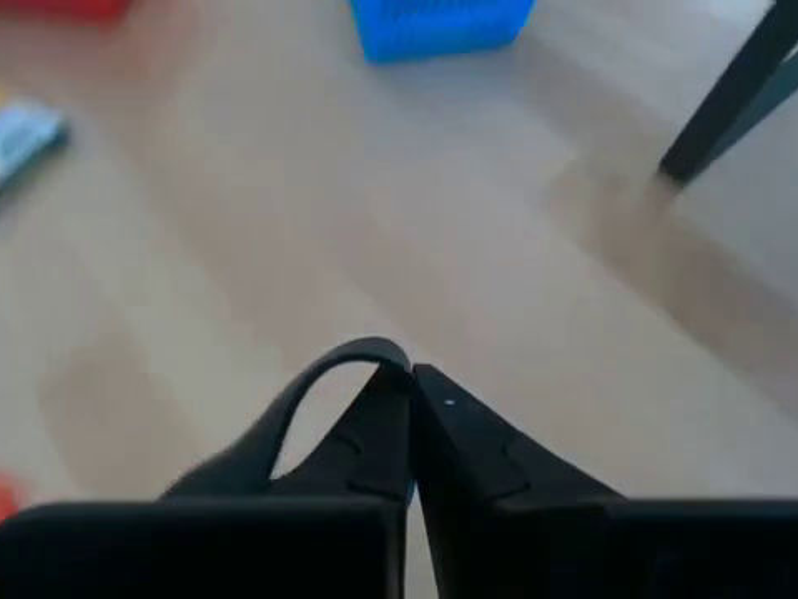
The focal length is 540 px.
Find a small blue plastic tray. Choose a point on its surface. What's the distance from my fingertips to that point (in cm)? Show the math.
Where the fingertips would meet: pixel (414, 388), depth ≈ 10.9 cm
Small blue plastic tray: pixel (409, 27), depth ≈ 29.3 cm
Ahead = object depth - fingertip depth = 29.3 - 10.9 = 18.4 cm
Right of the fingertips ≈ 1.6 cm
Down from the fingertips ≈ -16.5 cm
Straight-line distance = √(ahead² + right² + down²) = √(18.4² + 1.6² + (-16.5)²) = 24.8 cm
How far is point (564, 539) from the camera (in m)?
0.044
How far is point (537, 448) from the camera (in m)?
0.071
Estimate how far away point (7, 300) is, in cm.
25.9
